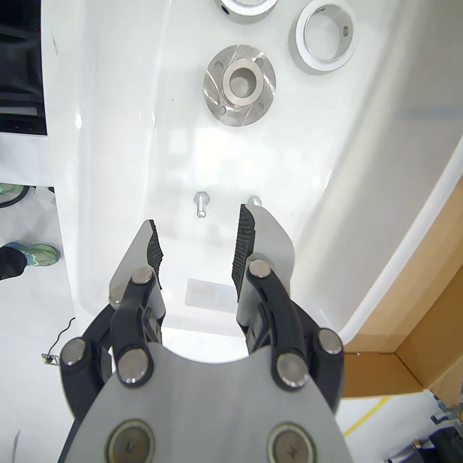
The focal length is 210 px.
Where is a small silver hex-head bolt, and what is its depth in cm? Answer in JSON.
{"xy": [200, 203], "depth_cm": 19.9}
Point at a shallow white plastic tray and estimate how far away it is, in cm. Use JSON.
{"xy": [318, 175], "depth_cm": 19.8}
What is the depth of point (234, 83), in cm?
16.4
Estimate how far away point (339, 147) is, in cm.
18.7
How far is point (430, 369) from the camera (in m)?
0.272
